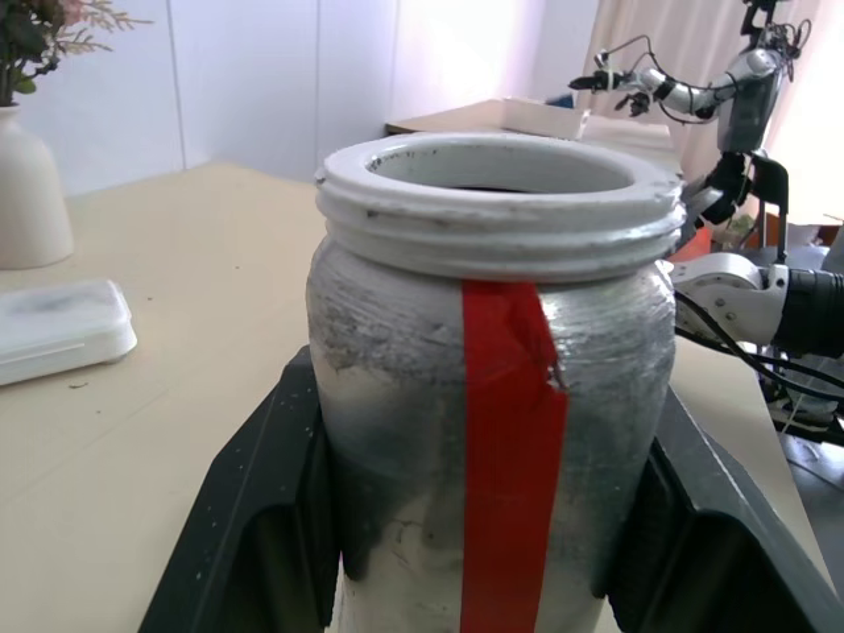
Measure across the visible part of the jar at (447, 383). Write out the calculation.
Physical span ≈ 4.2 cm
Edge pixels: (318, 383), (666, 383)
Span in pixels = 666 − 318 = 348 px
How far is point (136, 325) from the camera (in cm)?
41.4
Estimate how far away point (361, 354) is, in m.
0.058
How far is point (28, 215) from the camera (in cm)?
46.7
